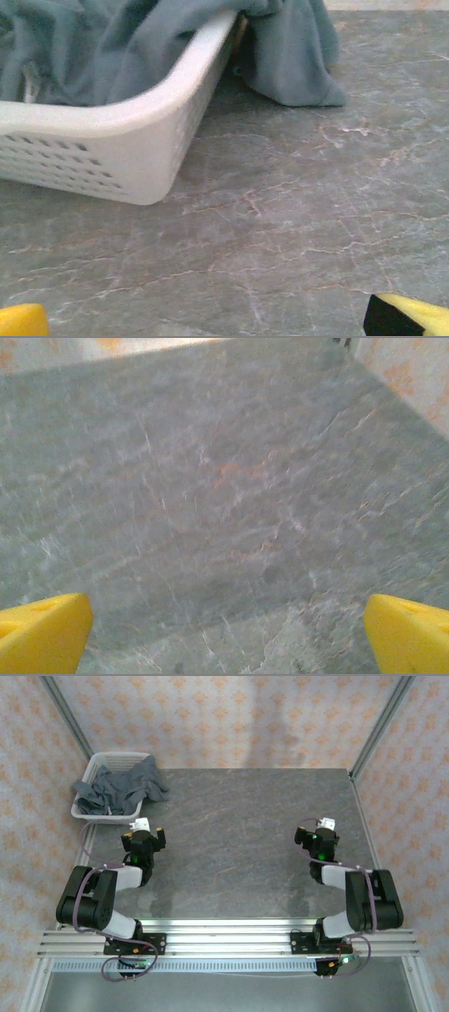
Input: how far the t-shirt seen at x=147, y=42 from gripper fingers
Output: ~14.5 centimeters
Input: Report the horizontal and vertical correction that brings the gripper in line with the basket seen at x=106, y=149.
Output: 4.5 centimeters to the left and 2.5 centimeters up
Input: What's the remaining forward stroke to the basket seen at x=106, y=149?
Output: ~7.0 centimeters
